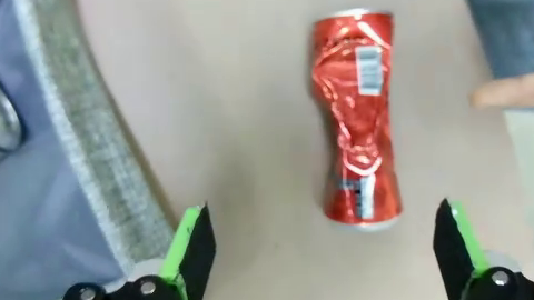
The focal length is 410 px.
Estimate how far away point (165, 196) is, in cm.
24.5
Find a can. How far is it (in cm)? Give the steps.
Position in the image: (359, 119)
Edge pixels: (349, 10), (359, 226)
Apparent size = sqrt((359 - 349)**2 + (226 - 10)**2) = 216 px
True size ~ 12.1 cm
Distance from the camera = focal length * true size / apparent size = 410 * 12.1 / 216 = 23.0 cm
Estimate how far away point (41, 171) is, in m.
0.223
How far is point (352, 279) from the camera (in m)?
0.269
